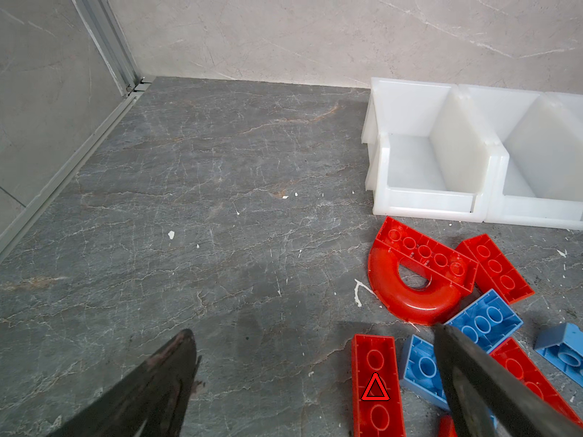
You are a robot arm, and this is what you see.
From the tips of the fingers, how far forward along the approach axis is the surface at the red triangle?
Approx. 43 mm.
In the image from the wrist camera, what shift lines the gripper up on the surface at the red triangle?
Right: 43 mm, down: 102 mm.
